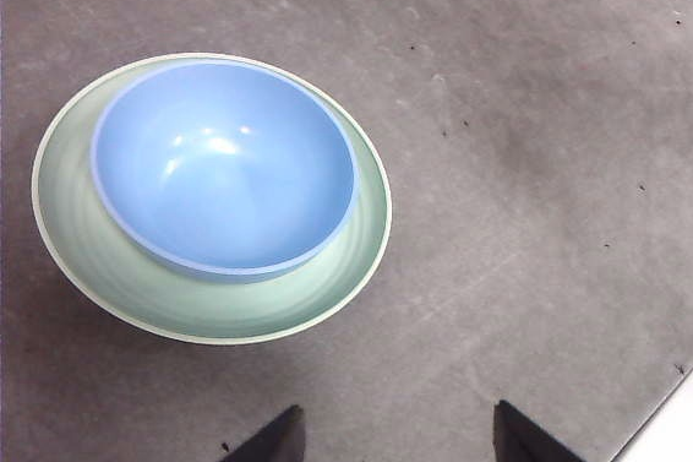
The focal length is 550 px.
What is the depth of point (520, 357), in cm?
37.3
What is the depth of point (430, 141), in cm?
42.4
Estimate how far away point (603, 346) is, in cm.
39.8
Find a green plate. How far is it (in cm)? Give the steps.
Location: (173, 304)
Edges: (32, 198), (389, 198)
Size in pixels = 389 - 32 = 357 px
Actual size ≈ 19.8 cm
Distance from the camera = focal length · actual size / size in pixels = 550 · 19.8 / 357 = 30.5 cm
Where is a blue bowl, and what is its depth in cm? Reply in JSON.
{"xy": [224, 168], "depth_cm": 35.3}
